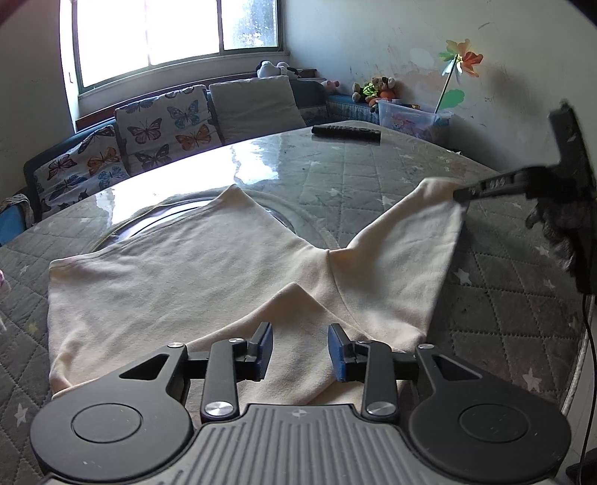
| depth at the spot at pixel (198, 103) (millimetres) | 1493 |
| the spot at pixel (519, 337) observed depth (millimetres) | 186 |
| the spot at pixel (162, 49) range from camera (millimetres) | 1755 |
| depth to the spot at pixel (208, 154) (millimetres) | 549 |
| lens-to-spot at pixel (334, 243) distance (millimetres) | 293 |
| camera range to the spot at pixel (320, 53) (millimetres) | 2041 |
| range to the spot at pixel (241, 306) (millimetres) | 228 |
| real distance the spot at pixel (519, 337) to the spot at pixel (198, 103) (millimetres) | 1907 |
